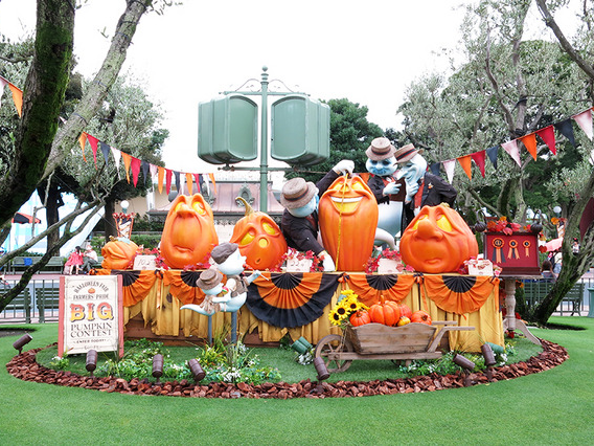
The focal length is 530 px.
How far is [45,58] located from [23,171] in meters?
0.60

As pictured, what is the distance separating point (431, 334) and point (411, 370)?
0.44 metres

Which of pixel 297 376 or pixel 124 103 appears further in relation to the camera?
pixel 124 103

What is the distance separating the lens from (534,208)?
29.7 metres

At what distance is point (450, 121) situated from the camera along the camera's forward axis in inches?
672

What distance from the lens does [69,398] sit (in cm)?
499

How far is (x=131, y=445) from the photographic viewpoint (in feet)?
12.5

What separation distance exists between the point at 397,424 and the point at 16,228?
3345cm

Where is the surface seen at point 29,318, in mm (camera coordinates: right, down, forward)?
(-5712, 2045, 11246)

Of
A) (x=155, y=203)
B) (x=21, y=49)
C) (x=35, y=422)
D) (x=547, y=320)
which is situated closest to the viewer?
(x=35, y=422)

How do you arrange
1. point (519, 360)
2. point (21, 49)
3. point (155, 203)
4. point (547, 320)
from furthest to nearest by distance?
point (155, 203) → point (547, 320) → point (21, 49) → point (519, 360)

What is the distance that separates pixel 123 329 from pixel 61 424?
9.21ft

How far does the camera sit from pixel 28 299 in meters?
11.1

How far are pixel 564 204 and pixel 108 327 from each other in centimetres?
2992

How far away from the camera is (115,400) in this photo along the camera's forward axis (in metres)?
4.90

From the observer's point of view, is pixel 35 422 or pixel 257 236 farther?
pixel 257 236

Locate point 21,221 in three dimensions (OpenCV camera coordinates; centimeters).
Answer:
(-1045, -6, 1995)

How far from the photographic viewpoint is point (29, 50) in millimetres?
8672

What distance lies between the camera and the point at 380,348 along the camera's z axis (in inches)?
223

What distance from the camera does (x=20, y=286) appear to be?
8.70 meters

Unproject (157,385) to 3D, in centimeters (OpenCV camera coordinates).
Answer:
(-139, 161, 525)

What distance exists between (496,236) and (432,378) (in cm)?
232

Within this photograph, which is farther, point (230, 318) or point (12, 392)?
point (230, 318)
